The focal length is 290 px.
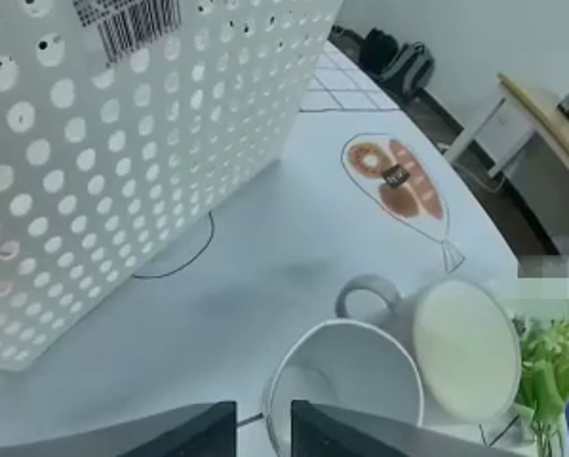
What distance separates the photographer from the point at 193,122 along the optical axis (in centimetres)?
15.3

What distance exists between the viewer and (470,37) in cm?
178.5

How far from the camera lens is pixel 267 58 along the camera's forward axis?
0.547 ft

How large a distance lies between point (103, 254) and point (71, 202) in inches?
2.09

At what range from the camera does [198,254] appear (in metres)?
0.22

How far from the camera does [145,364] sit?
166 mm

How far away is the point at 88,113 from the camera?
0.09m

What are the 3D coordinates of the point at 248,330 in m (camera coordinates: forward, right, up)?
(0.200, -0.026, -0.074)

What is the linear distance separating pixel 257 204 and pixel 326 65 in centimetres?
34.4

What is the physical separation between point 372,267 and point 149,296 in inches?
7.60

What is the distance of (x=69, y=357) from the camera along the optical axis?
0.500ft

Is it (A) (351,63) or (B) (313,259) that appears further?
(A) (351,63)

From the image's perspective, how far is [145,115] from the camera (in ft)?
0.40

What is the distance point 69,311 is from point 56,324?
0.01m

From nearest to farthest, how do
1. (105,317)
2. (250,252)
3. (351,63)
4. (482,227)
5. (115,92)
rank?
(115,92) → (105,317) → (250,252) → (482,227) → (351,63)

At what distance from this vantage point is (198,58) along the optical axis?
12.4 cm

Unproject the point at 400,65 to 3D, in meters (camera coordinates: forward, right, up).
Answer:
(2.127, 0.932, 1.306)

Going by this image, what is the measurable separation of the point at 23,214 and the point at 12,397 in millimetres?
144

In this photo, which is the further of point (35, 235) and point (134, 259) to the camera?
point (134, 259)

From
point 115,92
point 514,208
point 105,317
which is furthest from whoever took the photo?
point 514,208

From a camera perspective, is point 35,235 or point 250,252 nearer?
point 35,235

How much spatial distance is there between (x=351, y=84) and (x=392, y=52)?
2.27 m

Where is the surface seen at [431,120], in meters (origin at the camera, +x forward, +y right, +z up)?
(2.145, 1.158, 0.862)
